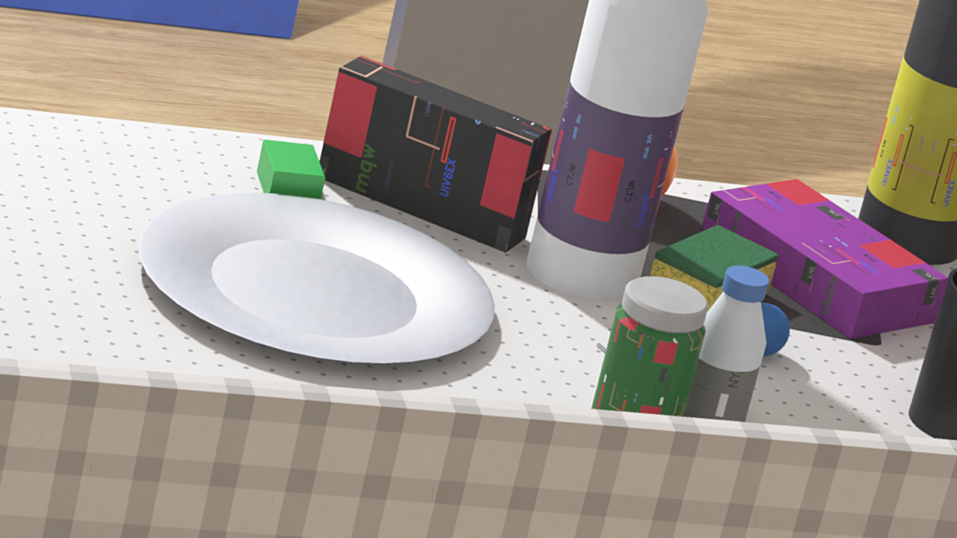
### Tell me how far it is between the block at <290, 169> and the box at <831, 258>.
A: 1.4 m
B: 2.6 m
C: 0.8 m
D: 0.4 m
D

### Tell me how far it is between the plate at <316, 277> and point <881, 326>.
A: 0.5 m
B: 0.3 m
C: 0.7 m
A

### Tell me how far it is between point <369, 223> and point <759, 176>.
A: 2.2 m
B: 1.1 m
A

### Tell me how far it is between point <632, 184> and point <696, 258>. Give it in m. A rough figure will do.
0.1 m.

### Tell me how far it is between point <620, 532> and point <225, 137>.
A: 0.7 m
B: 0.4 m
A

